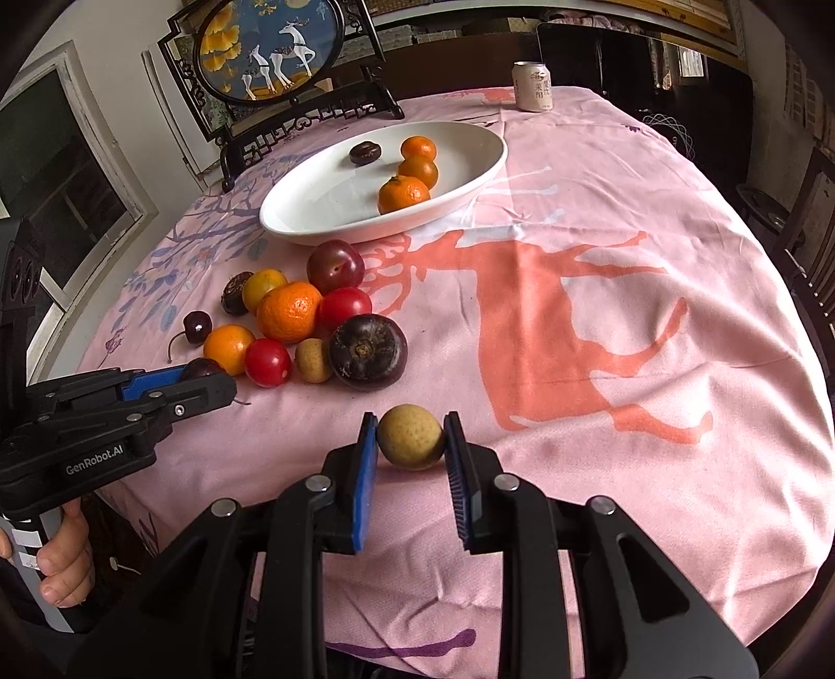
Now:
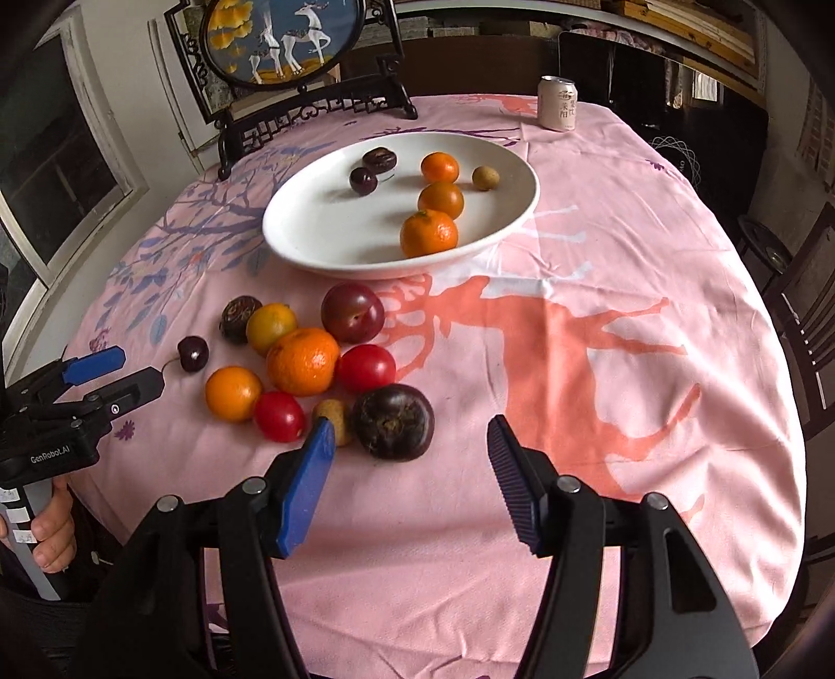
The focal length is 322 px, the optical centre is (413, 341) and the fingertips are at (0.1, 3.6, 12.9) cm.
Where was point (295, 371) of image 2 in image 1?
[279, 312]
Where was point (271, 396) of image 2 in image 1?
[259, 342]
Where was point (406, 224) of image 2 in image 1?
[382, 190]
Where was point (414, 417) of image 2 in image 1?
[385, 340]
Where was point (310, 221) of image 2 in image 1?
[299, 203]
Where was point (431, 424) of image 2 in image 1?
[403, 349]
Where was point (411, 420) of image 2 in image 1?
[382, 344]
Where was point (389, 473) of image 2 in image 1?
[366, 403]
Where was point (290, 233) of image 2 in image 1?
[282, 214]
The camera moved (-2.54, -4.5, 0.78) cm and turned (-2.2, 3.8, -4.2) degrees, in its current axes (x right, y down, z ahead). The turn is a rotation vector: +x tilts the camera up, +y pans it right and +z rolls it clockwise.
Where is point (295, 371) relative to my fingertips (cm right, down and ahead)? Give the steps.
Same point in image 1: (279, 312)
Lens distortion: small
Corrected for the turn = (279, 312) rotated by (2.2, -3.8, 4.2) degrees = (256, 288)
Shift in y = 288 - 371 = -83 px
Pixels from centre = 288 - 341 = -53 px
Depth = (focal length * move down - pixels from centre * move ahead) / shift = (322 * (-4.5) - (-53) * 0.78) / (-83) = (-1449 - (-41.34)) / (-83) = -1407.66 / (-83) = 17.0 cm
Right of the camera: about -6.5 cm
Down from the camera: about 1.7 cm
From the fingertips = (right, down, depth) - fingertips = (-6.5, 1.7, 17.0) - (0.1, 3.6, 12.9) = (-6.6, -1.9, 4.1) cm
Between the fingers? no
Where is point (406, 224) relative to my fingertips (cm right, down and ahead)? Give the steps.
Same point in image 1: (382, 190)
Lens distortion: too large to triangulate
Estimated depth: about 21.1 cm
Right of the camera: about -0.5 cm
Down from the camera: about -8.0 cm
From the fingertips = (right, down, depth) - fingertips = (-0.5, -8.0, 21.1) - (0.1, 3.6, 12.9) = (-0.6, -11.6, 8.2) cm
Between the fingers? no
